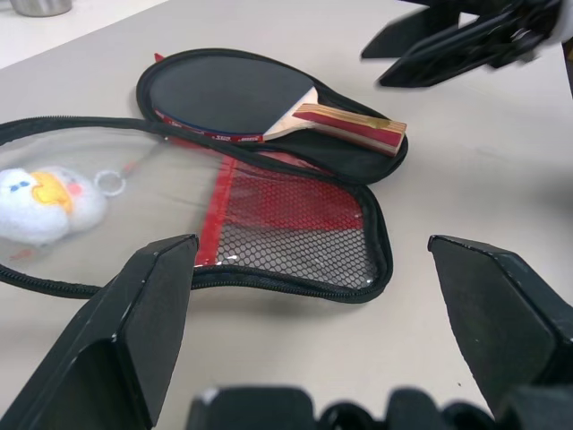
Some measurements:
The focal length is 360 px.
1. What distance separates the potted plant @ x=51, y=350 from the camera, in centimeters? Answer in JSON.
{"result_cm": null}
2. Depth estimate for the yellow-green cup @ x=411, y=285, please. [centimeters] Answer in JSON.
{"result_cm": null}
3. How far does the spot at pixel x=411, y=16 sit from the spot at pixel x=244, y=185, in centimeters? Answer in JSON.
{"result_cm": 17.3}
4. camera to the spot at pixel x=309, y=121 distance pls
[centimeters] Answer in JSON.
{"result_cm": 31.0}
